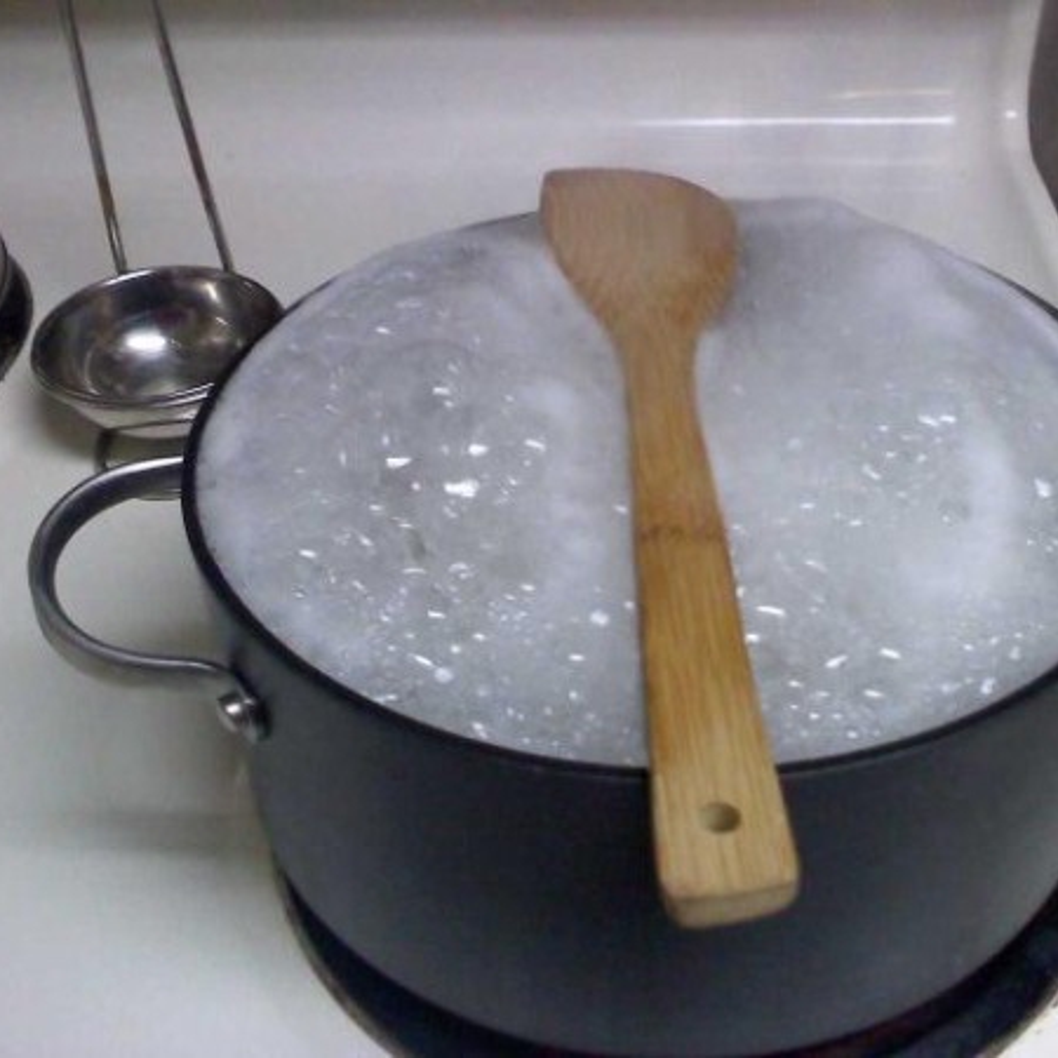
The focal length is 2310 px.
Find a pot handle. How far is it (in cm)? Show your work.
Location: (99, 650)
Opposite edges: (62, 497), (250, 741)
Size in the image = √((250 - 62)² + (741 - 497)²) = 308 px
True size ≈ 7.8 cm
Depth = focal length × true size / size in the image = 2310 × 7.8 / 308 = 58.5 cm
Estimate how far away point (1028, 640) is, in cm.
55.1
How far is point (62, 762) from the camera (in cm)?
72.4
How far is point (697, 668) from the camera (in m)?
0.529
